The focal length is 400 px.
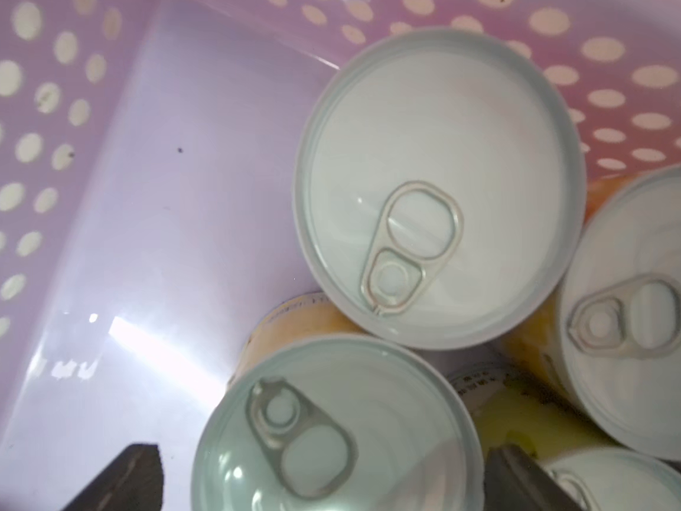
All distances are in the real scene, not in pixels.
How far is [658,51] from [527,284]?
0.061 meters

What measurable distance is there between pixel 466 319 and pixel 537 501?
41 mm

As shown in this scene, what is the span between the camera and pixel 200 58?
0.151 metres

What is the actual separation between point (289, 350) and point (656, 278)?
99 millimetres

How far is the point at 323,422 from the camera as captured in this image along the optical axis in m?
0.102

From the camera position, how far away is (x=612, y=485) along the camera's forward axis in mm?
113

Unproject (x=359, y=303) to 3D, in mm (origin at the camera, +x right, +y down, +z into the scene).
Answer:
(5, 11, 102)

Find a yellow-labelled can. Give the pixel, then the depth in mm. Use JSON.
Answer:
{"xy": [336, 466], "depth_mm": 102}

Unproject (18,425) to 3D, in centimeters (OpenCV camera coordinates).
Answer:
(-12.9, 6.3, 15.7)

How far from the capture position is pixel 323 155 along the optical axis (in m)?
0.100

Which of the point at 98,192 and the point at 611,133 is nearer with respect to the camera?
the point at 611,133

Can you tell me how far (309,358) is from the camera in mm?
100

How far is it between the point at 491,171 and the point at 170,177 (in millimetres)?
118

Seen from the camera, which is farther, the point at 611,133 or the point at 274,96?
the point at 274,96

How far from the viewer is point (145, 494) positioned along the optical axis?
9.6 centimetres

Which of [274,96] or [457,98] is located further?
[274,96]

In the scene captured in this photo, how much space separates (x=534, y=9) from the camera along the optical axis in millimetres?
101

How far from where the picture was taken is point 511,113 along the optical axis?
0.333 feet
